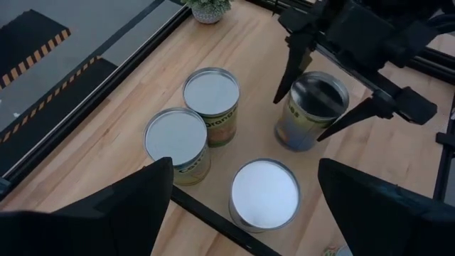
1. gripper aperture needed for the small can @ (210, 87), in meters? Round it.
0.05m
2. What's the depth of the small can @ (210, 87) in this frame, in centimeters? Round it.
28cm.
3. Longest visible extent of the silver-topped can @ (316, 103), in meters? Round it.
That's around 0.12m.
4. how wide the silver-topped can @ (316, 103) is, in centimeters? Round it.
About 6cm across.
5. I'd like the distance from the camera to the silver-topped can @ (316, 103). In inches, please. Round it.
It's roughly 10in from the lens.
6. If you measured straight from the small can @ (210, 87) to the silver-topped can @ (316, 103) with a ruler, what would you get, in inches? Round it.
The distance is about 5in.
